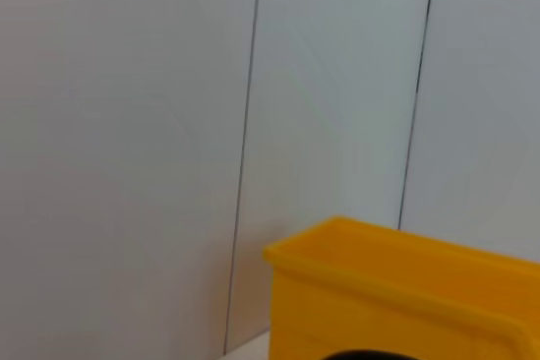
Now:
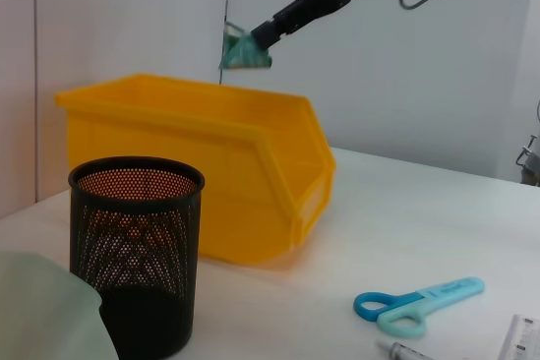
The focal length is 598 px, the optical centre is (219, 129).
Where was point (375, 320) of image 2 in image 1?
out of view
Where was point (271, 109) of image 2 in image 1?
[503, 277]
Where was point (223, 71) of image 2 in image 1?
[404, 200]
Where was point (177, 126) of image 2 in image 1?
[410, 304]
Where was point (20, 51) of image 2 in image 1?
[226, 195]
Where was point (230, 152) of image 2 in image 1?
[479, 345]
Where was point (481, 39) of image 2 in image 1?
out of view
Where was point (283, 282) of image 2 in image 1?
out of view
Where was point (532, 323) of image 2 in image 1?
out of view
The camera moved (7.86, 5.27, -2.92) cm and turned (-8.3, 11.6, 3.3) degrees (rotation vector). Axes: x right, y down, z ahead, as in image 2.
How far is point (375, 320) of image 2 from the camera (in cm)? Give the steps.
Same point in image 1: out of view, so can't triangulate
Estimated depth ≈ 41.4 cm
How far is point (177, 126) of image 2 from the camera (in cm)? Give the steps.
Same point in image 1: (410, 304)
Lens distortion: small
With the camera's turn undone = (410, 304) rotated by (8.3, -11.6, -3.3) degrees = (286, 201)
Parallax in x = 286 - 177 = 109 px
Pixels from centre = 286 - 219 = 67 px
Depth = (focal length * move right - pixels from centre * move ahead) / parallax = (598 * 7.86 - 67 * (-2.92)) / 109 = (4700.28 - (-195.64)) / 109 = 4895.92 / 109 = 44.9 cm
